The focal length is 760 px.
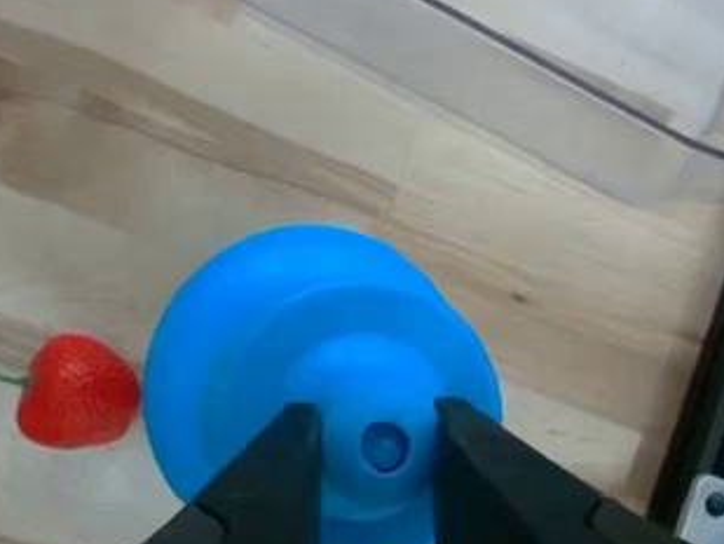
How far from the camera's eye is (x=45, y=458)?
270 millimetres

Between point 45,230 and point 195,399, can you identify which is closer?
point 195,399

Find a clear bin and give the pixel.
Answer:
(558, 12)

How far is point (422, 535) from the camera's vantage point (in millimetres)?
109

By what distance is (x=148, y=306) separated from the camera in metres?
0.281

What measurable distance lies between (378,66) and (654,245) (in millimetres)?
136

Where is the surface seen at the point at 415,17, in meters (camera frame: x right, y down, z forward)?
(0.021, -0.100, 0.308)

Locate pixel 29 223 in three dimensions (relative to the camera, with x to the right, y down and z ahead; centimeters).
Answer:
(-12.2, -1.8, 27.3)

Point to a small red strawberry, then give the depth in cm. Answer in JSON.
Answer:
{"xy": [76, 390], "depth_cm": 24.6}

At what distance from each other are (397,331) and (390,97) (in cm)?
20.4

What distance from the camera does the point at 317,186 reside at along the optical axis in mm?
297

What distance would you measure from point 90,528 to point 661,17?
1.010ft

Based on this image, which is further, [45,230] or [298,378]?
[45,230]

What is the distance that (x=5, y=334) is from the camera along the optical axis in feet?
0.884

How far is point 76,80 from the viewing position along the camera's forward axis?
11.02 inches

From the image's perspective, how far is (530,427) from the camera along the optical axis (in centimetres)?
31.0

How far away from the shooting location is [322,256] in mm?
130

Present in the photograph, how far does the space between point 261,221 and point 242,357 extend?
0.182m

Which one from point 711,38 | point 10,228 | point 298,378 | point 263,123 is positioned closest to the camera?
point 298,378
